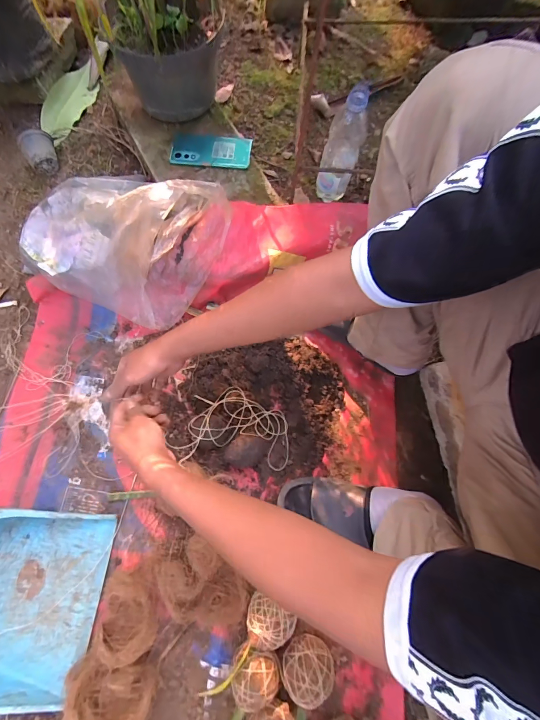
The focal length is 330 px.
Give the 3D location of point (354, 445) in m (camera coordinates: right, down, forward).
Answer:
(0.145, 0.150, 0.626)

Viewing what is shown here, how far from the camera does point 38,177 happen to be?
2.262 feet

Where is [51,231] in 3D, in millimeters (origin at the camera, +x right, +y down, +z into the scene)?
(-365, -214, 506)

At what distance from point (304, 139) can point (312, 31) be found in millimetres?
322

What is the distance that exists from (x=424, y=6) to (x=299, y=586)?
158.0 cm

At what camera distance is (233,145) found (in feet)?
2.149

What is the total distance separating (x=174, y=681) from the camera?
20.06 inches

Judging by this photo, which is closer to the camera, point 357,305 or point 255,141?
point 357,305

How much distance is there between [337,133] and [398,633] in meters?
0.666

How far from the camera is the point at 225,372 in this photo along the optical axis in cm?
60.9

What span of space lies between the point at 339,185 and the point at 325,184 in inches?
1.16

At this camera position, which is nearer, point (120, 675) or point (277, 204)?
point (120, 675)

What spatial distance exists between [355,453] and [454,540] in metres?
0.203

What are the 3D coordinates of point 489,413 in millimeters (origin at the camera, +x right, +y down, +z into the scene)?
(269, 65, 451)

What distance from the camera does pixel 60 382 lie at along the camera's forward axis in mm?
587

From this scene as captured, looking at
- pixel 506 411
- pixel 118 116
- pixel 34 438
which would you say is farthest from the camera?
pixel 118 116

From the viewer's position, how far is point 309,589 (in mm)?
264

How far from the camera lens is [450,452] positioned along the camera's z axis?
621 mm

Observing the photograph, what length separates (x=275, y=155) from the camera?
30.11 inches

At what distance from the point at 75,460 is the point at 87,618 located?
235 mm

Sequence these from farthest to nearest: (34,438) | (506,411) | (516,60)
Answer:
(34,438) > (506,411) > (516,60)

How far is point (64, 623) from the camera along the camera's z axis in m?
0.508

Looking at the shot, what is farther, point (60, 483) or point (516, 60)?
point (60, 483)
